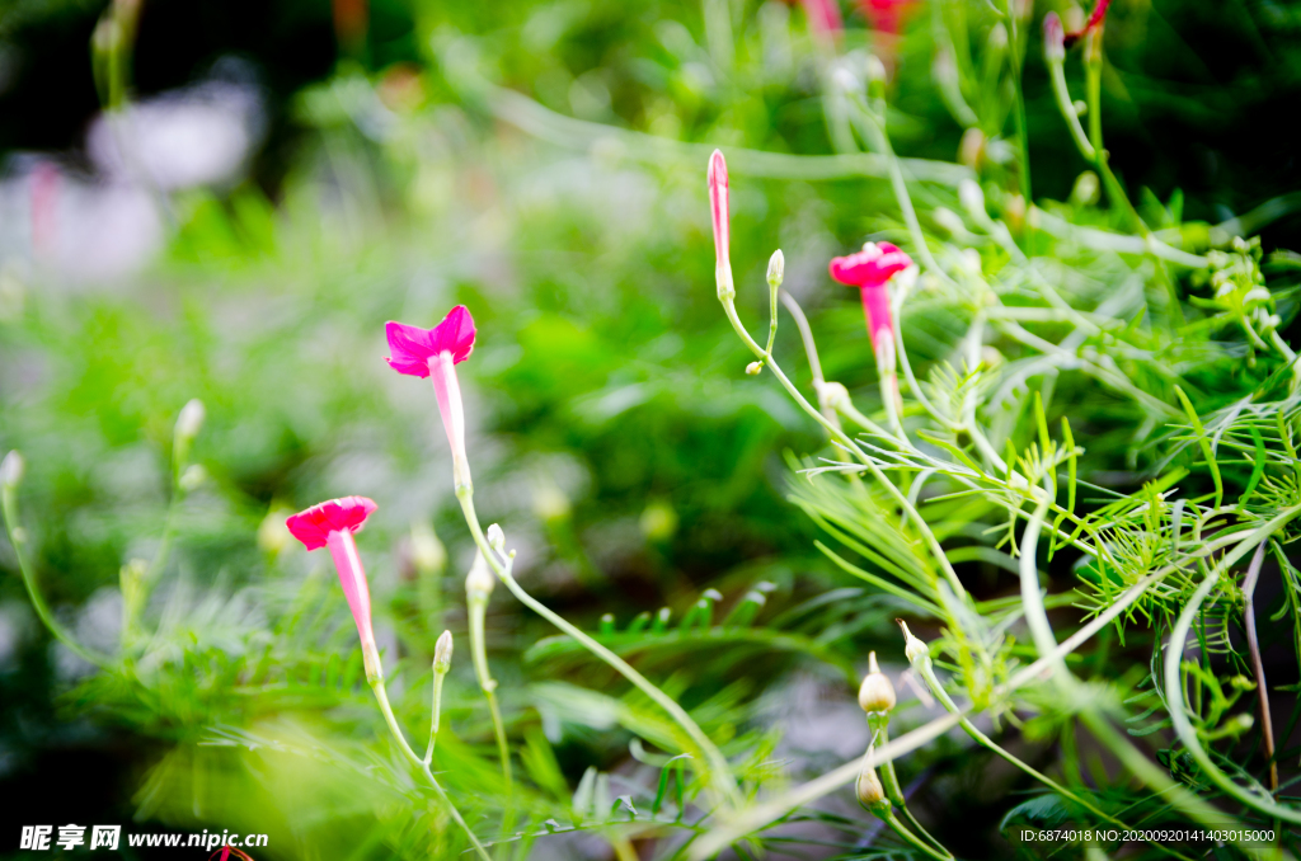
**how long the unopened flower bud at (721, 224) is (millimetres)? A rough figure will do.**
About 28 mm

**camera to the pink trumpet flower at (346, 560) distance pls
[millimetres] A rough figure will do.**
About 169 mm

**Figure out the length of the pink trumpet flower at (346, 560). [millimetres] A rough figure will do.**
About 36 mm

